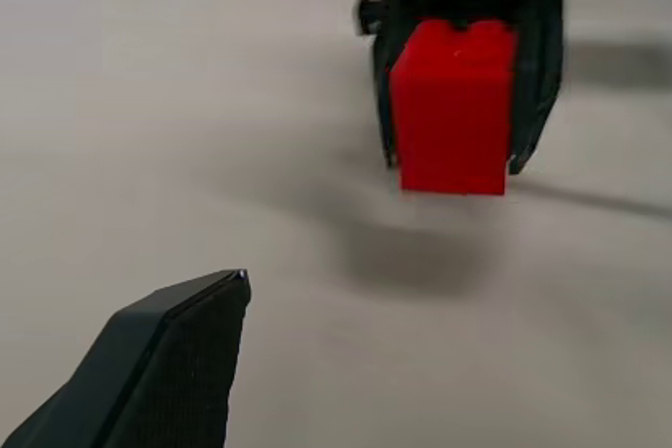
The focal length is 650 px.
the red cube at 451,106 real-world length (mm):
51
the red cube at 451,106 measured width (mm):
34
